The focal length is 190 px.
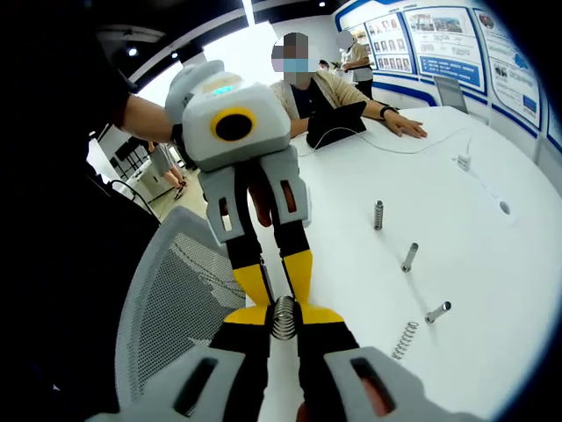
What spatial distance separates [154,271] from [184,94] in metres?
0.249

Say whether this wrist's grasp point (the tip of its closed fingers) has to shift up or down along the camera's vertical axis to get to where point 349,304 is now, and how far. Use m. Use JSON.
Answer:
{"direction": "down", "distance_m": 0.059}

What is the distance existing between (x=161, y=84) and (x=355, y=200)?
4.214m

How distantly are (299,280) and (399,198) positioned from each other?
1.014 feet

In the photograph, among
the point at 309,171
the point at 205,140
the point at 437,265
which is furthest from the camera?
the point at 309,171

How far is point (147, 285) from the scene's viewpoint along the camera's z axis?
20.4cm

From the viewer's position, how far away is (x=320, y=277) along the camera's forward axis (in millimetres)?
271

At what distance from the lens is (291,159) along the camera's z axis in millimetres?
140

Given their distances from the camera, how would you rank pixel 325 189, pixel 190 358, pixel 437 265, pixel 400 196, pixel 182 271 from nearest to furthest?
1. pixel 190 358
2. pixel 437 265
3. pixel 182 271
4. pixel 400 196
5. pixel 325 189

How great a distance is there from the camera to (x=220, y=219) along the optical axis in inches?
5.23

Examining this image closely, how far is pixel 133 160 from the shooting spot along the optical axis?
301.6cm

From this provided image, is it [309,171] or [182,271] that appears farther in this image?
[309,171]

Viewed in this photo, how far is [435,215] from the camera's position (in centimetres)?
26.2

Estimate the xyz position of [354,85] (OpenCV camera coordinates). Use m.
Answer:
(0.786, -1.488, 1.585)

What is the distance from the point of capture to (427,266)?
21.3 cm

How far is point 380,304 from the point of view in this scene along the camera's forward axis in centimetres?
20.8

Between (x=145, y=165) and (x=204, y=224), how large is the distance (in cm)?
352.0

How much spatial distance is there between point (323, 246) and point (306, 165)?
0.944 ft

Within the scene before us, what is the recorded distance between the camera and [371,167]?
1.375ft

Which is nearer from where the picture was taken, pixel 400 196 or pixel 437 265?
pixel 437 265

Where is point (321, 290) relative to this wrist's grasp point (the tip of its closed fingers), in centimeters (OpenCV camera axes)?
(5.1, 4.6, 12.9)

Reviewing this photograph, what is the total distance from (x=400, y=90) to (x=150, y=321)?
356.1cm

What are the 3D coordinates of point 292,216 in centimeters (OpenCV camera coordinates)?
(0.6, -0.1, 13.2)

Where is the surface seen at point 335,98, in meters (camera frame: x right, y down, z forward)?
(0.225, -0.531, 0.682)

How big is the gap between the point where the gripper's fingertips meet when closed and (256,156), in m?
0.113

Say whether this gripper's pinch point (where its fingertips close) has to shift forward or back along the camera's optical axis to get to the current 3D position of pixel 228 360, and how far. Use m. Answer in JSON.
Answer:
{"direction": "back", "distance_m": 0.077}

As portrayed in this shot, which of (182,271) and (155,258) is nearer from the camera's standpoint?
(155,258)
